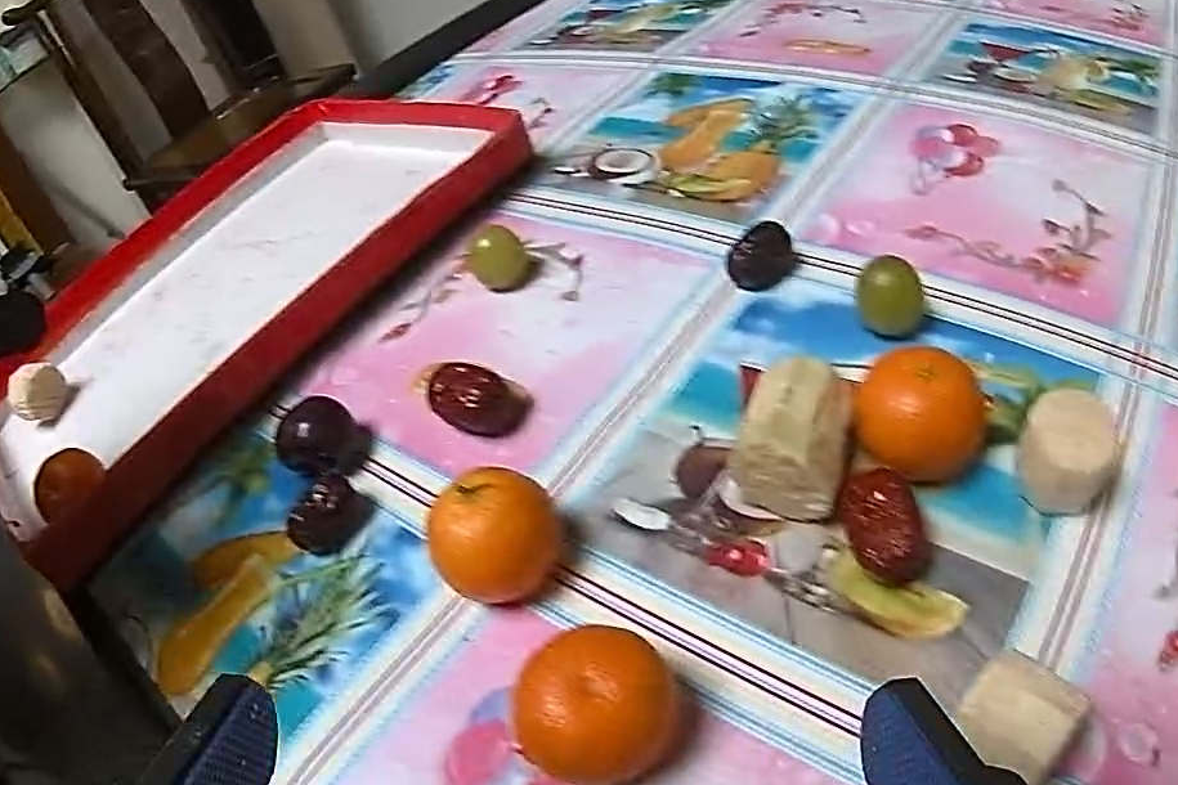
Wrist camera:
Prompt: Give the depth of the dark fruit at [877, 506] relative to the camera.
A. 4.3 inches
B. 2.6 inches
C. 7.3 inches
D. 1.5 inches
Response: C. 7.3 inches

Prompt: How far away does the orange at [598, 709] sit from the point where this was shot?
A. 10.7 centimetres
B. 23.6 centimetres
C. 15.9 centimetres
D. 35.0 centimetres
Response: C. 15.9 centimetres

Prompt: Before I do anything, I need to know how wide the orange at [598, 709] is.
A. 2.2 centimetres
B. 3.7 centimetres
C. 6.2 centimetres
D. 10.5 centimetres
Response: B. 3.7 centimetres

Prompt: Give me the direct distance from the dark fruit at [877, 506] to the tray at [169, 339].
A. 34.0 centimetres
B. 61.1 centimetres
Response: A. 34.0 centimetres

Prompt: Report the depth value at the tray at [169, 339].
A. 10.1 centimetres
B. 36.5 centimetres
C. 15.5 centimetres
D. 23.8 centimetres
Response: B. 36.5 centimetres

